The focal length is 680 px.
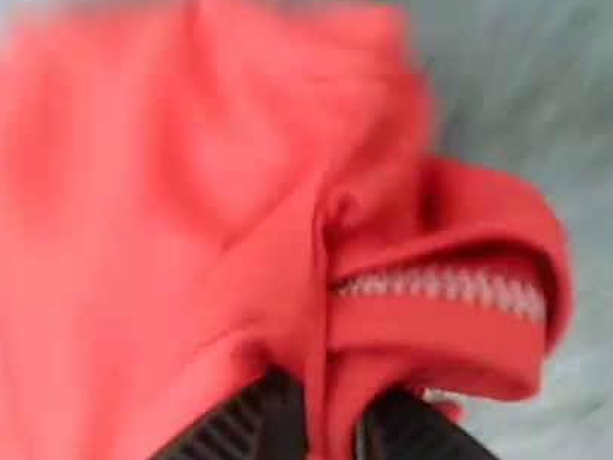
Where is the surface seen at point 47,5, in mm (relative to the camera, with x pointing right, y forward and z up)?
(-76, 214, 66)

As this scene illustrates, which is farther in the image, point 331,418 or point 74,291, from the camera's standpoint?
point 74,291

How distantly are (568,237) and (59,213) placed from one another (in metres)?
0.140

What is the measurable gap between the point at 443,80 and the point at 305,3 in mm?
44

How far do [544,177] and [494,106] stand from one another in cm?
2.4

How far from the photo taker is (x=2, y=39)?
218 millimetres

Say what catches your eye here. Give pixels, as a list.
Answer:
- bunched red shirt (166, 192)

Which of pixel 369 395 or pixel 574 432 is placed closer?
pixel 369 395

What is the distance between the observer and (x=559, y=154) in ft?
0.611

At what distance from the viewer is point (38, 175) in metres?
0.191

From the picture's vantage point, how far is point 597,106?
18.3 cm

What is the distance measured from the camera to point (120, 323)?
18.3cm

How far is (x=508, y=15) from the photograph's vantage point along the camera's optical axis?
0.184 metres

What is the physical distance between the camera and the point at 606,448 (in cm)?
19.4

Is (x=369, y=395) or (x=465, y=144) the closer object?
(x=369, y=395)

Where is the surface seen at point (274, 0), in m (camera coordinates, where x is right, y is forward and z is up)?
(-0.009, 0.198, 0.064)

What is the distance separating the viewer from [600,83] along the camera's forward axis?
0.182 metres

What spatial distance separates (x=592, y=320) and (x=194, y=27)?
0.136 metres
